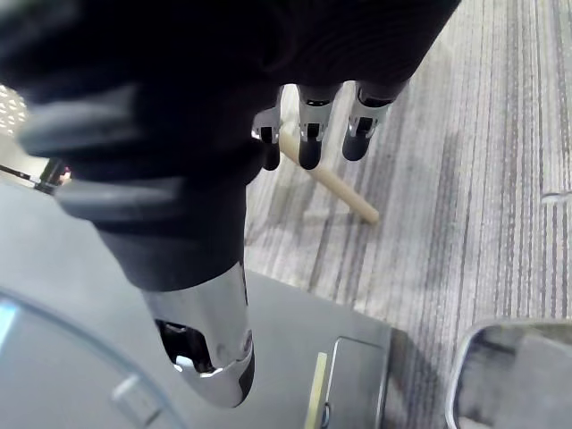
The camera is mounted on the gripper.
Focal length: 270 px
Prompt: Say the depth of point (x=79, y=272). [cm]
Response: 15.2 cm

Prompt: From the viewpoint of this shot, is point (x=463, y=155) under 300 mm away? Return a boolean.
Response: False

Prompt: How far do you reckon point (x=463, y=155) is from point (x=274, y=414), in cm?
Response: 41.7 cm

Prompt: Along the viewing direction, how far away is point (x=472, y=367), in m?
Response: 0.283 m

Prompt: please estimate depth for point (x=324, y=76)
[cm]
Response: 6.7 cm

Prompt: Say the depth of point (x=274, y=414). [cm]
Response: 21.8 cm

